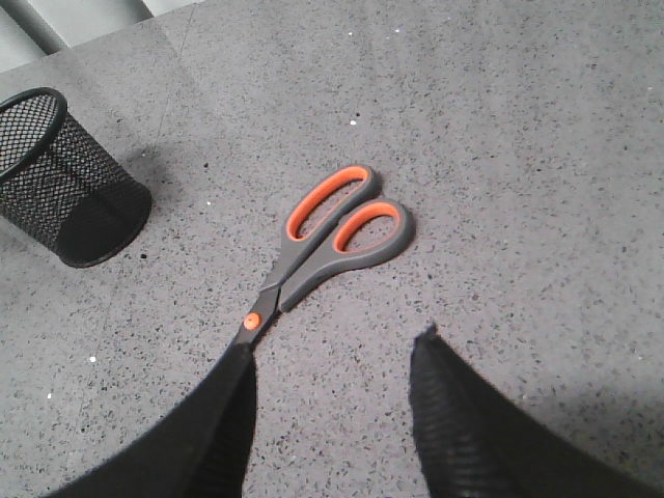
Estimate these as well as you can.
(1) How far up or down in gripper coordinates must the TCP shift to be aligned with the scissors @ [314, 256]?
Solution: down: 4.4 centimetres
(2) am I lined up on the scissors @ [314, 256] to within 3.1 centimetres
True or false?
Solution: false
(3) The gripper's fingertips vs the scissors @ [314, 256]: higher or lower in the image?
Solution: lower
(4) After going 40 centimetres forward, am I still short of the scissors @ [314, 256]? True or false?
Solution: false
